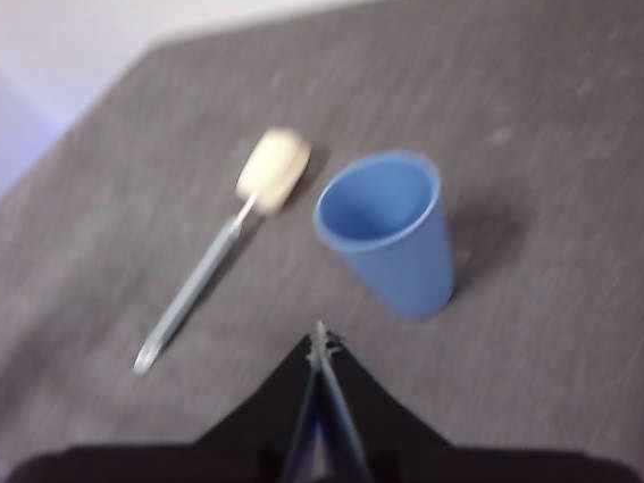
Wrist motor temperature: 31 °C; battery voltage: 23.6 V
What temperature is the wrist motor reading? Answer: The wrist motor is reading 31 °C.
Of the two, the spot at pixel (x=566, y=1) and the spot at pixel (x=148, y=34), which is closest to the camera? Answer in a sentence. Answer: Comparing how far the spot at pixel (x=566, y=1) and the spot at pixel (x=148, y=34) are from the camera, the nearer is the spot at pixel (x=566, y=1).
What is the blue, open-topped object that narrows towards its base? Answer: It is a cup.
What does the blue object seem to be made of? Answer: Plastic
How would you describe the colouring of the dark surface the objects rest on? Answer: Mottled grey-brown
